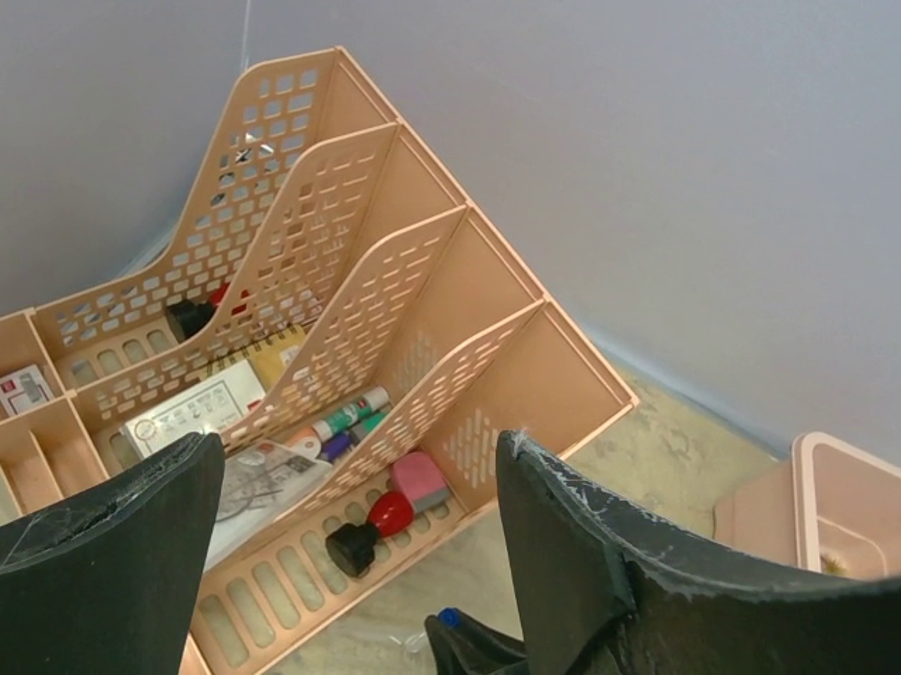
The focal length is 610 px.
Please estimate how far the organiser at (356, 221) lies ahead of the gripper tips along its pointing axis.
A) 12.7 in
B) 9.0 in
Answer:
A
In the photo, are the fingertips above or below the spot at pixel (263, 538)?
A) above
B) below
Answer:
A
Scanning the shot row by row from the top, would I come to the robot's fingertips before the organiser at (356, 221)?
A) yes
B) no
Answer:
B
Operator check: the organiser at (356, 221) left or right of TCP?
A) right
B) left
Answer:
B
